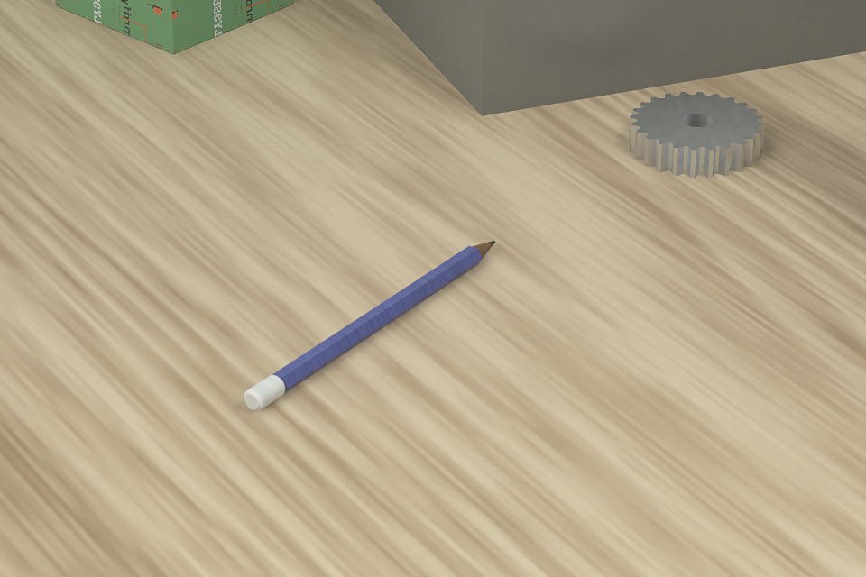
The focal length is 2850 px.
What is the Euclidean distance between the gear at (696, 134) and the pencil at (363, 327)?
18.0 cm
What is the Euclidean distance between the point at (632, 45) and the point at (216, 224)?
19.2 cm
What is the Euclidean distance between the point at (212, 151) and the point at (754, 125)?
20.3 cm
What is the Euclidean distance between the point at (447, 48) and the point at (221, 418)?
26.4 cm
Is the gear at (696, 134) nearer to the point the photo was taken from than the point at (221, 418)?
No
